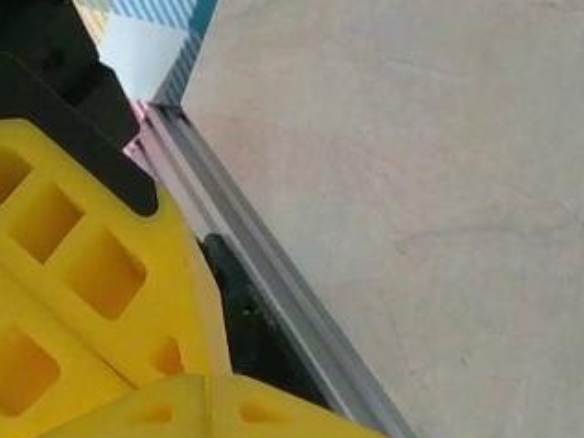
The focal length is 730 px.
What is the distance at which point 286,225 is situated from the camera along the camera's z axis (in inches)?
21.23

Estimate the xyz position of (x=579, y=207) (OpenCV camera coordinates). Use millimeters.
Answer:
(129, -7, 349)

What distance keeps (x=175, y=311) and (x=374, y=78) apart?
1.265 feet

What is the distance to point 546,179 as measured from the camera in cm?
36.4

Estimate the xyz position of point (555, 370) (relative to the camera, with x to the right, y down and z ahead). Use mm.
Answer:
(118, 68, 354)

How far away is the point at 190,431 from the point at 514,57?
13.68 inches

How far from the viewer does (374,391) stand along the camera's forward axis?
1.474ft

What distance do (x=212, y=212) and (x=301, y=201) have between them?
12.4 cm

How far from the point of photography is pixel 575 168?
0.352m

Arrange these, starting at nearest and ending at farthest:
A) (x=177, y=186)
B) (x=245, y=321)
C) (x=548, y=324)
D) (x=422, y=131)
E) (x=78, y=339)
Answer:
1. (x=78, y=339)
2. (x=548, y=324)
3. (x=422, y=131)
4. (x=245, y=321)
5. (x=177, y=186)

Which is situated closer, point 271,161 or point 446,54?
point 446,54

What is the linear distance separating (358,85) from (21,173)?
0.392 m

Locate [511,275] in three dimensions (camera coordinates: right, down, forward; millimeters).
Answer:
(106, 26, 377)

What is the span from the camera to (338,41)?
0.506 metres

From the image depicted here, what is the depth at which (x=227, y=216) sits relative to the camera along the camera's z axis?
604 mm

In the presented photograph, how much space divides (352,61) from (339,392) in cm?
21.4

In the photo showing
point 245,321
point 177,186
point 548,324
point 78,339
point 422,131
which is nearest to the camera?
point 78,339

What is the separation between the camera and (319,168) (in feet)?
1.675

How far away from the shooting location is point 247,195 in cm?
58.5

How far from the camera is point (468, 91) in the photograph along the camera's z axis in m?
0.406

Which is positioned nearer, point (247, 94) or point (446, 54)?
point (446, 54)

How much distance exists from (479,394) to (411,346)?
5.1cm

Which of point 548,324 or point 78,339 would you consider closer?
point 78,339
